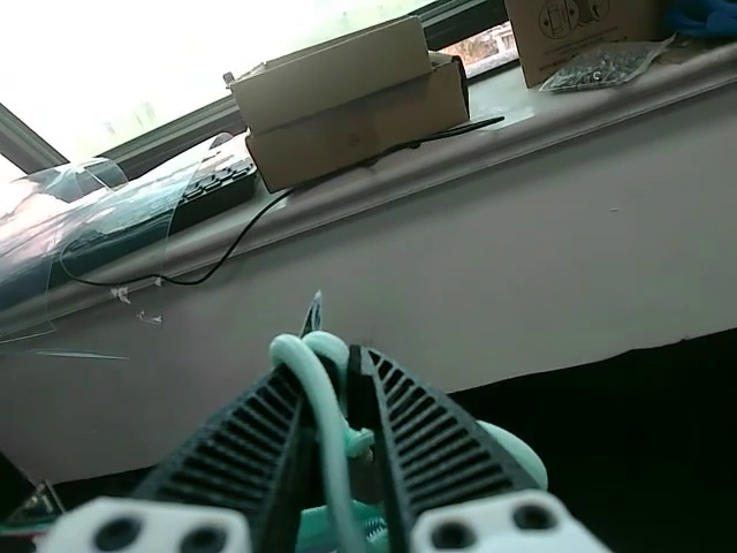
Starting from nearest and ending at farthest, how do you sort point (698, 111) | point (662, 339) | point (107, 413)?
point (698, 111) < point (662, 339) < point (107, 413)

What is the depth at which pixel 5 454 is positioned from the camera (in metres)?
0.722

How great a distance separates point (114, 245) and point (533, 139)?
15.76 inches

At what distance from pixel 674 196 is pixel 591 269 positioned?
8.8cm

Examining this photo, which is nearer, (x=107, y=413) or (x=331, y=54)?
(x=331, y=54)

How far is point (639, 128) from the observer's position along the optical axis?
39.7 cm

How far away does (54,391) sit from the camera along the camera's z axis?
0.644 m

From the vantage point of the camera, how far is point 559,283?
47.9cm

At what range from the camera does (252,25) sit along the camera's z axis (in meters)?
0.797

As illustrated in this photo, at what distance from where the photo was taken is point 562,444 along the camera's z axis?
47.2 cm

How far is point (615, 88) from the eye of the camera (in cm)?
37.8

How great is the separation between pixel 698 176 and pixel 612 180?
66 mm

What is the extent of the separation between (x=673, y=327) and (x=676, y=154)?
0.171 metres

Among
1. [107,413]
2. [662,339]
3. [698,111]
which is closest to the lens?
[698,111]

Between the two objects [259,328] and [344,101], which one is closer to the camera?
[344,101]

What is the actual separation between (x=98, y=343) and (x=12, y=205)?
0.216 meters

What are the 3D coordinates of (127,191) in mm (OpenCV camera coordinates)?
(-286, -96, 589)

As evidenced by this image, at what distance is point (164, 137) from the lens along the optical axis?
2.946ft

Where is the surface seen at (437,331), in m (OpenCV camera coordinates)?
(0.058, 0.056, 0.530)

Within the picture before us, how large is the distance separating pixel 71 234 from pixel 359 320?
31.4cm

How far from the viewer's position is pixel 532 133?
1.284ft

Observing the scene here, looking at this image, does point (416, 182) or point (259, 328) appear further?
point (259, 328)

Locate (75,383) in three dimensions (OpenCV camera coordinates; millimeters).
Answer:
(-370, 129, 632)
